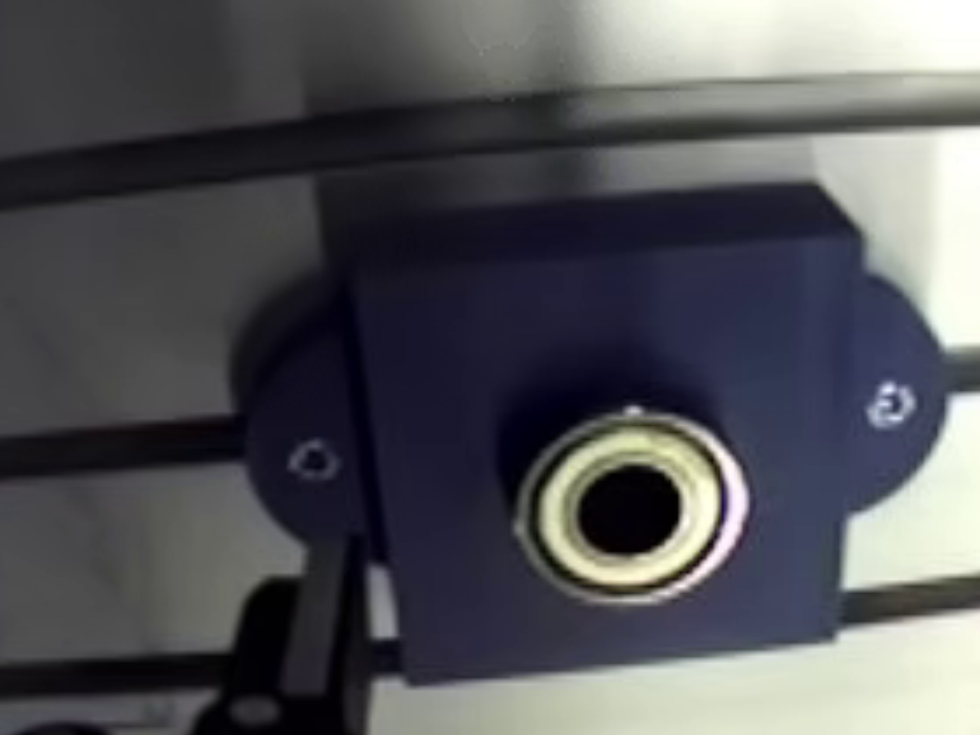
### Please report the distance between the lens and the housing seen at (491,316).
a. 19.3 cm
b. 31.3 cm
a.

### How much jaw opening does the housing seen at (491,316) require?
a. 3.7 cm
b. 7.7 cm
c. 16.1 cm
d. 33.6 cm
b.

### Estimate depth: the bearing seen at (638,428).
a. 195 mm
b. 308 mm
a.

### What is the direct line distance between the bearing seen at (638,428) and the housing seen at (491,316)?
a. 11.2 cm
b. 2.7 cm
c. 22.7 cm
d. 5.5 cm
b.

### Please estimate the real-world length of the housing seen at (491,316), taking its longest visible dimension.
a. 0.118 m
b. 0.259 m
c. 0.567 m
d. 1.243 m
a.

